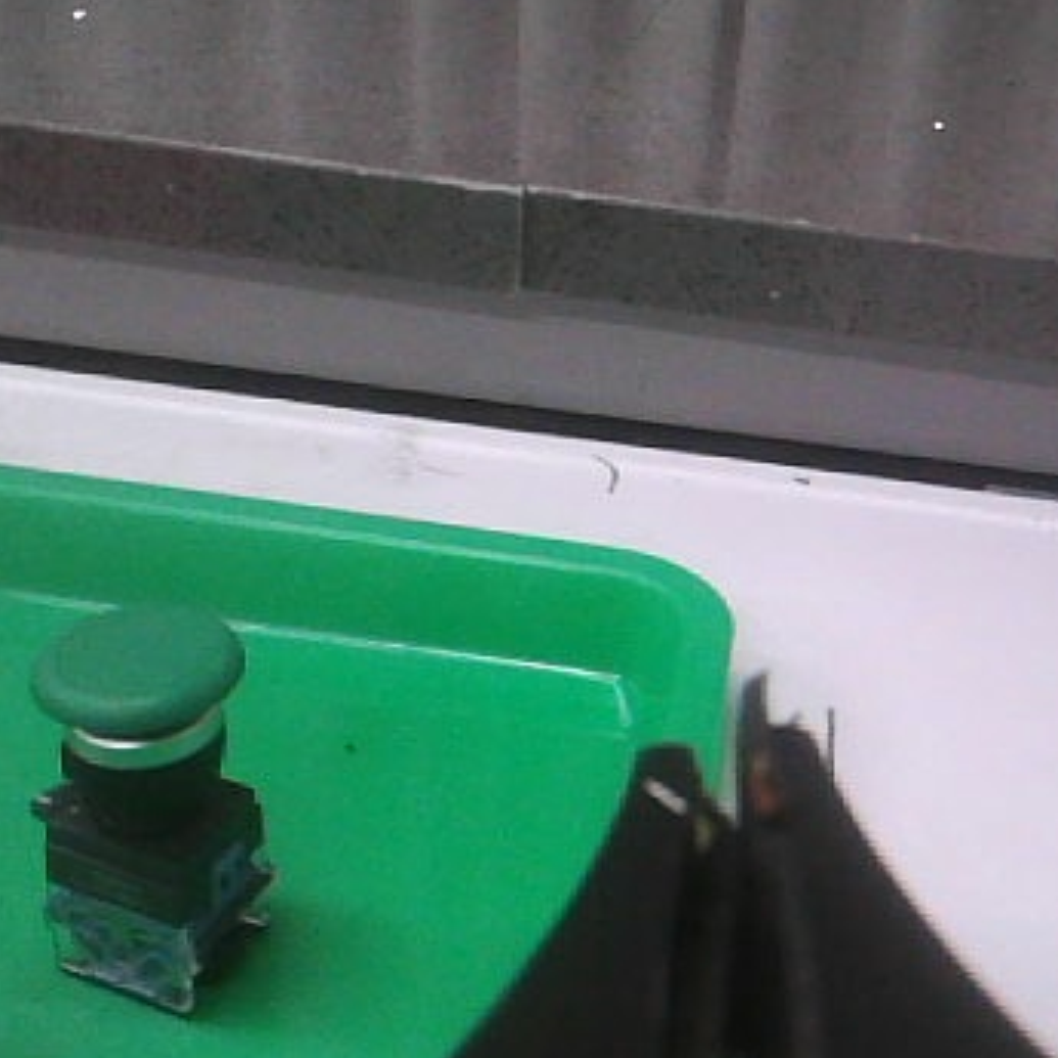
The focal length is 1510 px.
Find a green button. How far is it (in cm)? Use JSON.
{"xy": [142, 670], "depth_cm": 29.0}
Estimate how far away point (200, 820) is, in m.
0.301
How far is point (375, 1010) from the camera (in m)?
0.316
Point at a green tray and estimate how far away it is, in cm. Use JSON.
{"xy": [449, 700], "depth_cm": 41.2}
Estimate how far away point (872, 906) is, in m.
0.086
